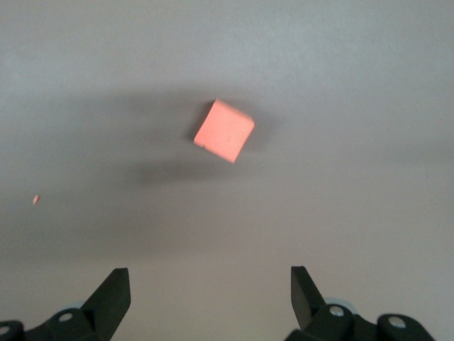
Compute the lateral displacement of the orange block from the center of the fingertips. Answer: From here, 0.4 inches right.
how much further forward from the fingertips to the orange block Answer: Something like 8.5 inches.
